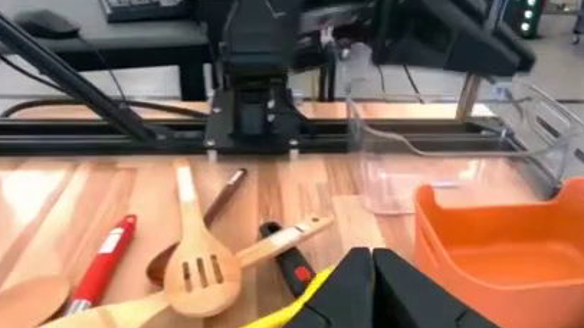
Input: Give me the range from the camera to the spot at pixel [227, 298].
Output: 36.0 centimetres or so.
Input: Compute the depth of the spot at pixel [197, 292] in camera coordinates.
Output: The camera is 36.8 centimetres from the spot at pixel [197, 292].
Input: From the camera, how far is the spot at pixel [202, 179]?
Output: Roughly 58.5 centimetres from the viewpoint.
